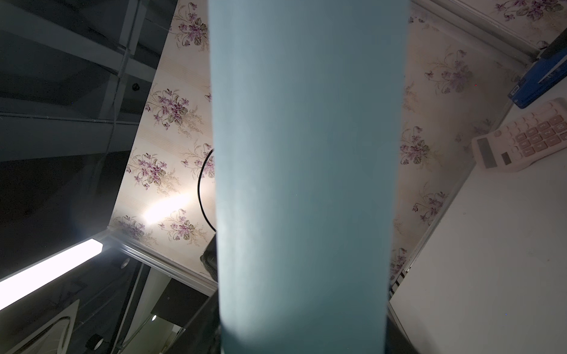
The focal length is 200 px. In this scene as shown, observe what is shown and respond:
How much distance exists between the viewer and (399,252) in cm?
67.2

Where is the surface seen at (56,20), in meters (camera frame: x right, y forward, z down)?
(-1.908, 1.740, -1.230)

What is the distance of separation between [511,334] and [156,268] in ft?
2.988

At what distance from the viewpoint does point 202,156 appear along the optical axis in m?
0.679

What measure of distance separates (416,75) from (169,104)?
75.7cm

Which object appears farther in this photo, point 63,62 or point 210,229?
point 63,62

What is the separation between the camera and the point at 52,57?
1.915m

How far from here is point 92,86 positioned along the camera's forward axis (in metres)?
2.110

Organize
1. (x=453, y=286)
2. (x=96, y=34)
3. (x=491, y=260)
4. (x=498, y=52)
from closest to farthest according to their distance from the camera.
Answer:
(x=491, y=260), (x=453, y=286), (x=498, y=52), (x=96, y=34)

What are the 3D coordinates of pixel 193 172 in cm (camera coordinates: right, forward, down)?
(-30.2, 69.0, -1.6)

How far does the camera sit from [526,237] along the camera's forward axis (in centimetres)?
35.8

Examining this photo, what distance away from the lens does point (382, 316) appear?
0.066m

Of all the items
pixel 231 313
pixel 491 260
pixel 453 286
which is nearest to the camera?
pixel 231 313

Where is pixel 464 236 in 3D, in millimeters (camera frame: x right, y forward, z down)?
(423, 468, 129)

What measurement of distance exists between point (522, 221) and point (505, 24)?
46.7 cm

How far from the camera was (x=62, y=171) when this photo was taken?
7.387ft

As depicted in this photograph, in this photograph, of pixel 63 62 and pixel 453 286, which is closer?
pixel 453 286

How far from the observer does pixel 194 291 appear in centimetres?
84.9

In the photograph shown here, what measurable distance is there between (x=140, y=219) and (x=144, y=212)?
29mm

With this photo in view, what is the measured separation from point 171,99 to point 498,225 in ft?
2.932

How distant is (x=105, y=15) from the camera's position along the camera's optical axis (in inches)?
77.11

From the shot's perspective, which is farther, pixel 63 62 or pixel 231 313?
pixel 63 62

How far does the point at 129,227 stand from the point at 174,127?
1.261ft
